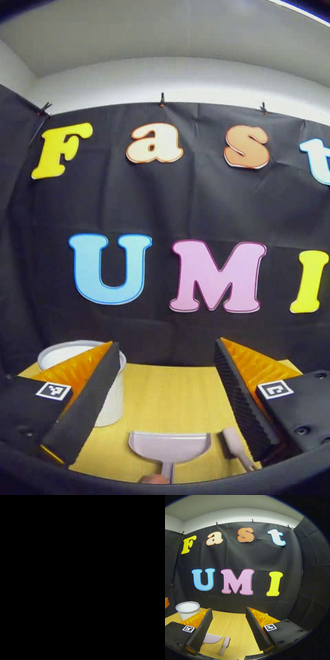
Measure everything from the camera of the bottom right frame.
Q: What distance separates the spot at pixel (229, 595) from the camera?
A: Approximately 65.6 cm
Q: How far away from the viewer does the spot at pixel (222, 592) sit?
A: Approximately 65.2 cm
Q: what is distance of the spot at pixel (209, 588) to the camera
A: Approximately 65.0 cm
Q: Please report the distance between the lens and the spot at pixel (231, 546).
A: Approximately 59.2 cm
